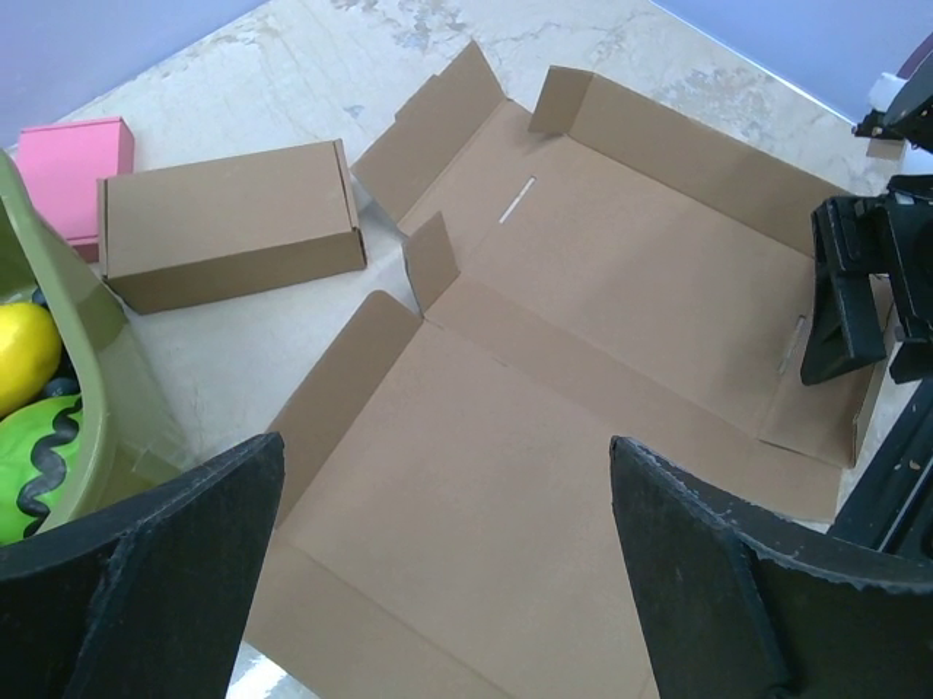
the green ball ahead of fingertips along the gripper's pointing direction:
6.6 cm
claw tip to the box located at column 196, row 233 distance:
34.0 cm
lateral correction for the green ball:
Left
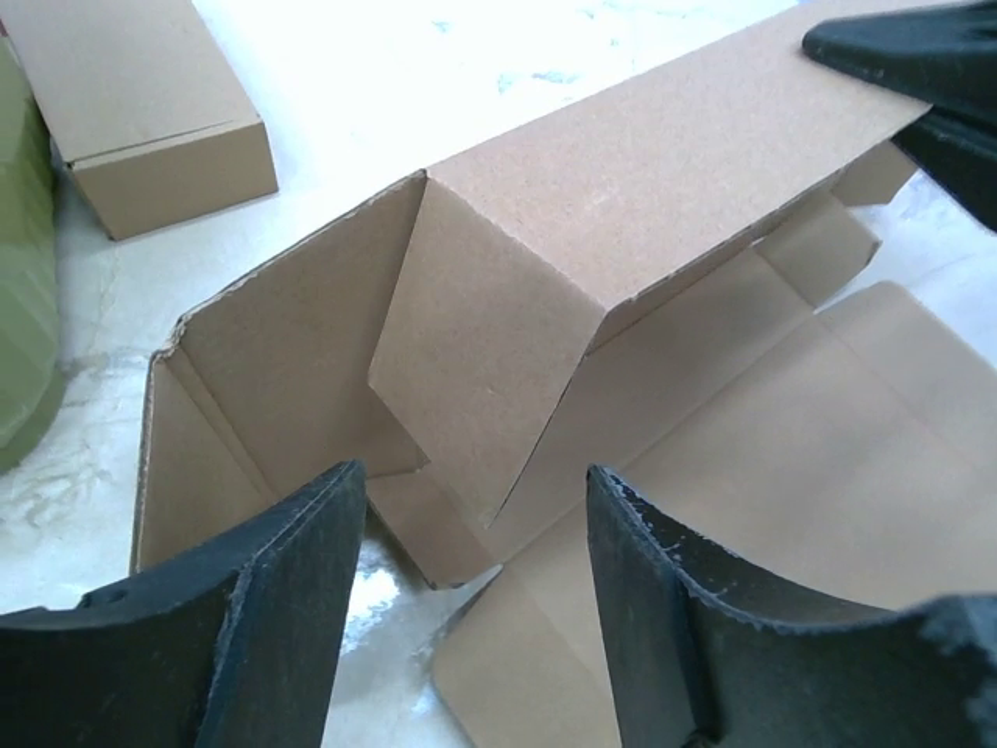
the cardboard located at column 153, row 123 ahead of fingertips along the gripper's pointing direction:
21.0 cm
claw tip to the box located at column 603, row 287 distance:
5.9 cm
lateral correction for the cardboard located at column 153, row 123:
Left
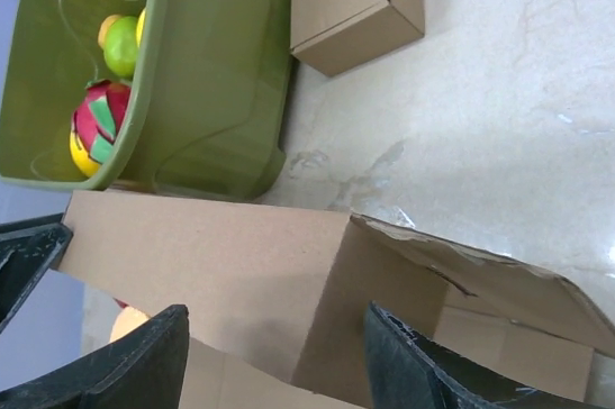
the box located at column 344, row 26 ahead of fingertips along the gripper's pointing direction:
25.6 cm
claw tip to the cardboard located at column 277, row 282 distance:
1.3 cm
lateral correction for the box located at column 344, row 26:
Right
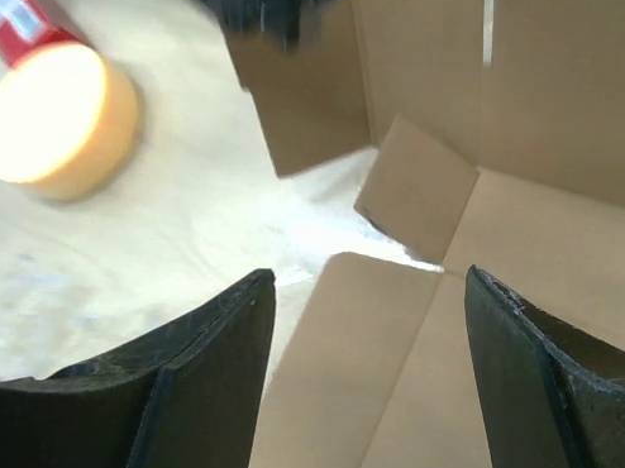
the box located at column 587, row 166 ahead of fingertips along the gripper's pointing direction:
8.7 cm
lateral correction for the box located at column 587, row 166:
Right
